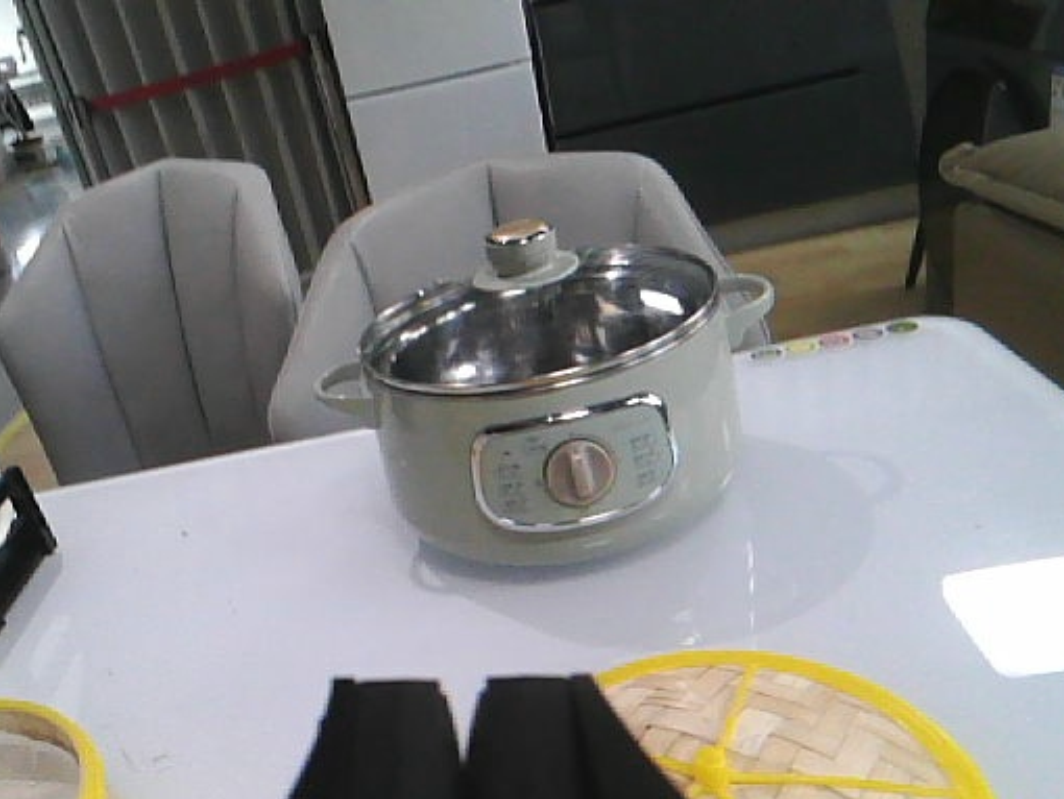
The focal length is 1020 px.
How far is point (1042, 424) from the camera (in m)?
0.697
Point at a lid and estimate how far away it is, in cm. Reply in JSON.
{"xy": [549, 324], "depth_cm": 63.1}
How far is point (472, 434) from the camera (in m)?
0.602
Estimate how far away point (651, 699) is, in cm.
50.2
